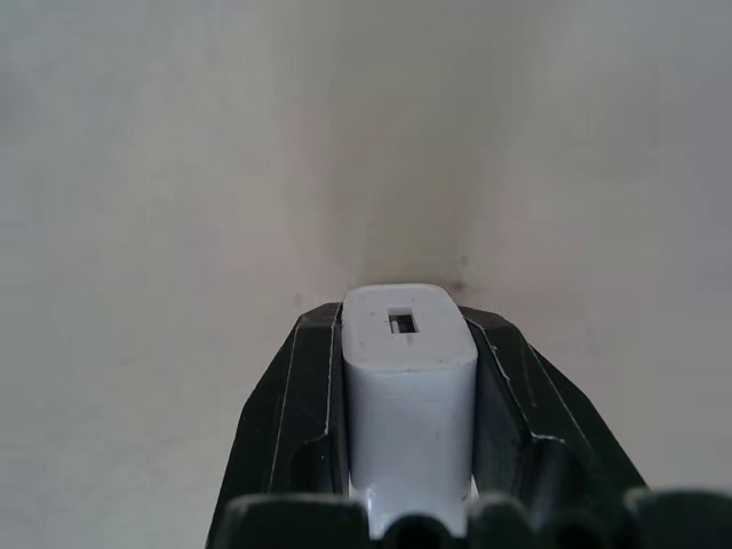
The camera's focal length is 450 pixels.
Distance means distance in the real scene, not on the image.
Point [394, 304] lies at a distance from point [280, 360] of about 1 inch.
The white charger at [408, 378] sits 3 inches from the camera.
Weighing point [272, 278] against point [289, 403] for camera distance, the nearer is point [289, 403].
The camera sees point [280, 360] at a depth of 3 inches.
